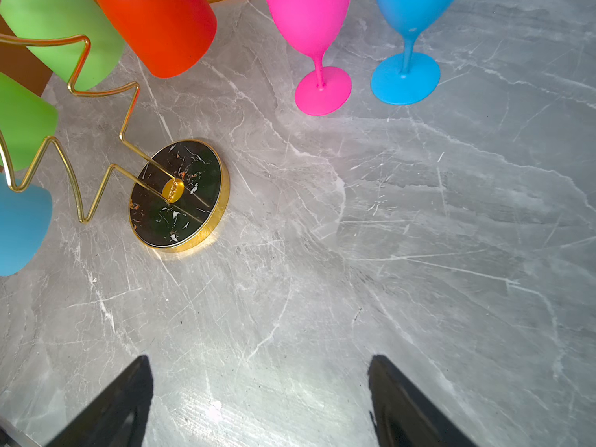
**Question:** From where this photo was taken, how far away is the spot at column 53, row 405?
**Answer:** 12.2 inches

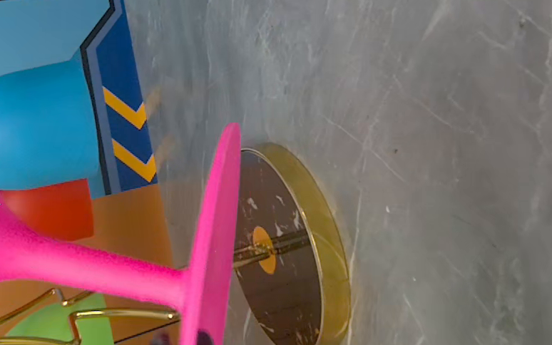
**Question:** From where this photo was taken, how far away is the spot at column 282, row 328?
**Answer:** 16.0 inches

